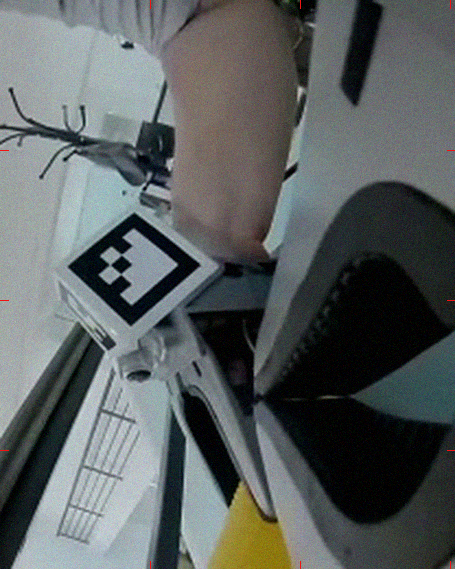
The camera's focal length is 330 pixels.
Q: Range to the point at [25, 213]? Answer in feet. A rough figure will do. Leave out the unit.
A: 12
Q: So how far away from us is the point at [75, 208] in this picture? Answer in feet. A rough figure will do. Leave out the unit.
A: 17
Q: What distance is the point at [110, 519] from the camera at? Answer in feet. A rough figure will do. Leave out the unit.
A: 16
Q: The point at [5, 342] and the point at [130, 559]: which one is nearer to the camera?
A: point at [5, 342]
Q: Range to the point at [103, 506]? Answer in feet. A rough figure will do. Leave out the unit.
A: 16
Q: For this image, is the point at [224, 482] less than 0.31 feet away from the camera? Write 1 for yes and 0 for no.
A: 0
